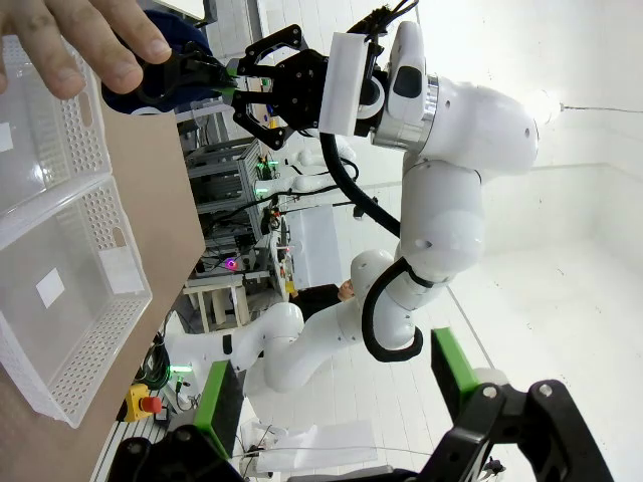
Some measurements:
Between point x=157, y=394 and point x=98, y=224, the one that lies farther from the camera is point x=157, y=394.
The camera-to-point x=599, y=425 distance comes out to 205.9 centimeters.
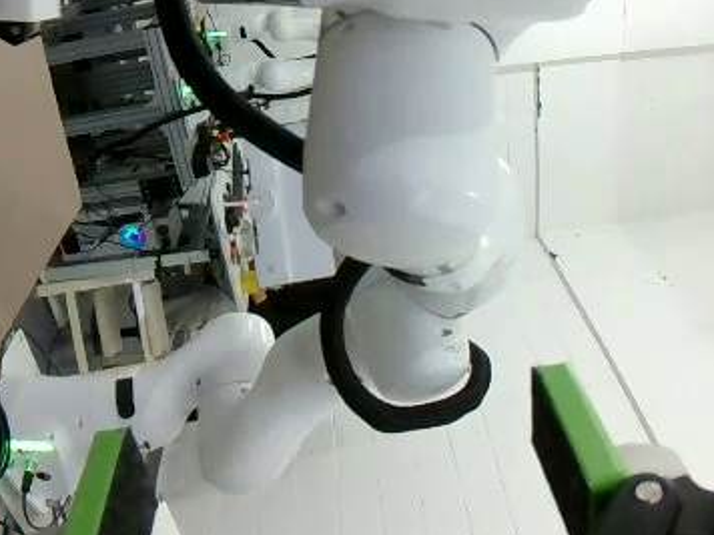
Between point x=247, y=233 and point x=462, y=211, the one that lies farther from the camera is point x=247, y=233.
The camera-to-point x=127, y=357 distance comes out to 304.7 centimeters.
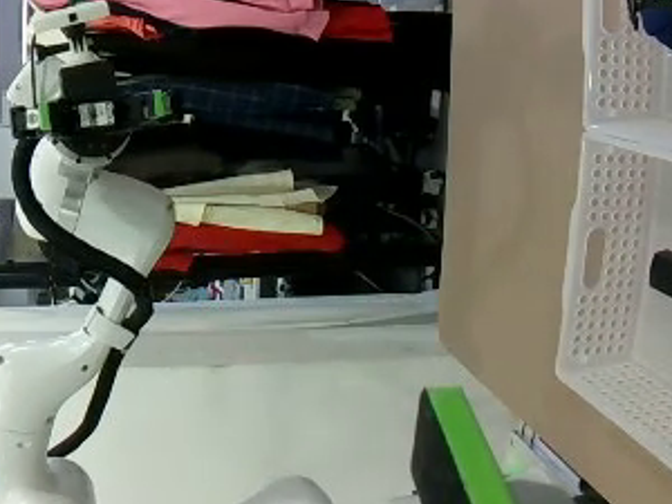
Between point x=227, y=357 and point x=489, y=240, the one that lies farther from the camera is point x=227, y=357.
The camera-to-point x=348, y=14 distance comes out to 191.5 centimeters.
